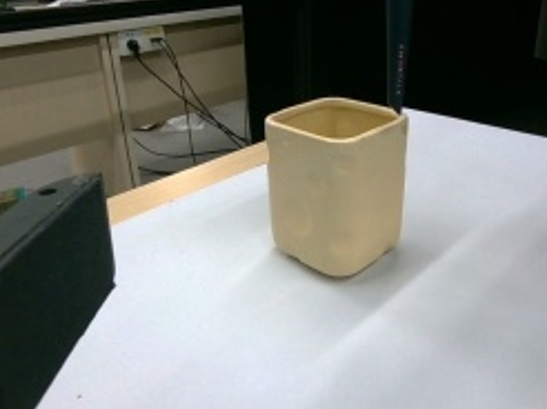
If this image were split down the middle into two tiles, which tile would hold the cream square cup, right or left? right
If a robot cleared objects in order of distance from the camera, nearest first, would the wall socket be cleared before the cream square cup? no
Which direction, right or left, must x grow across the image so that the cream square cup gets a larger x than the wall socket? right
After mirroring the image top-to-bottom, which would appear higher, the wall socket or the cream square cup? the cream square cup
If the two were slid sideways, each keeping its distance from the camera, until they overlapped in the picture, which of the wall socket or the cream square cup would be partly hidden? the wall socket
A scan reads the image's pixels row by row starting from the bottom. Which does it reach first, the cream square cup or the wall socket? the cream square cup
